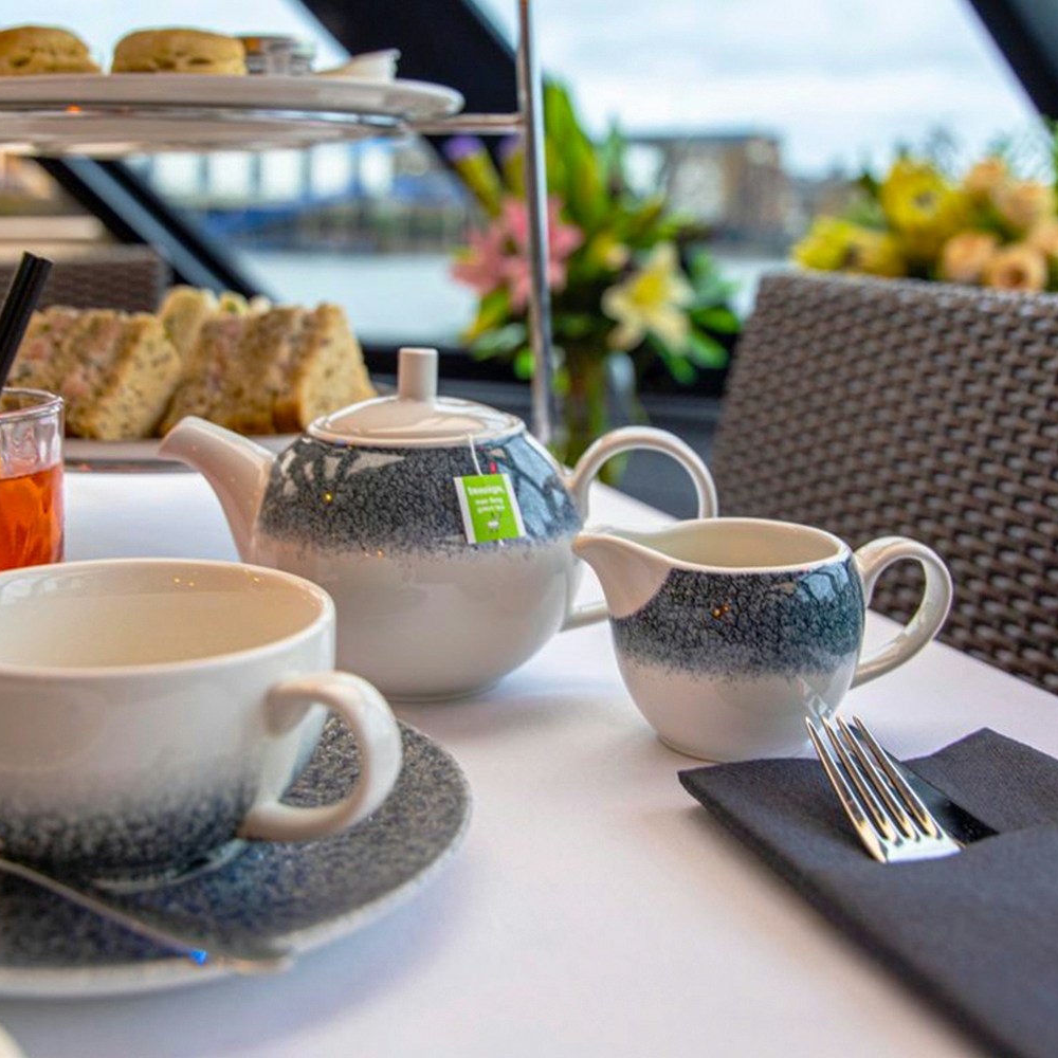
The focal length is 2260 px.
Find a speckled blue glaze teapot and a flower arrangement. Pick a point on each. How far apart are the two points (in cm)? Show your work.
Speckled blue glaze teapot: at (420, 527), depth ≈ 68.7 cm
Flower arrangement: at (591, 276), depth ≈ 193.0 cm
Offset in the image plane ≈ 24.3 cm
Depth offset = 193.0 - 68.7 = 124.3 cm
Total distance = √(offset in the image plane² + depth offset²) = √(24.3² + 124.3²) = 126.7 cm
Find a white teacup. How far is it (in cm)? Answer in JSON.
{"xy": [131, 711], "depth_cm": 53.0}
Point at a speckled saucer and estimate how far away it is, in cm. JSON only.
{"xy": [90, 945], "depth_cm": 52.0}
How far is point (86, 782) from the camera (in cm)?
53.4
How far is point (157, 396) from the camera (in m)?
0.916
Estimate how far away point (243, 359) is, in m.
0.914
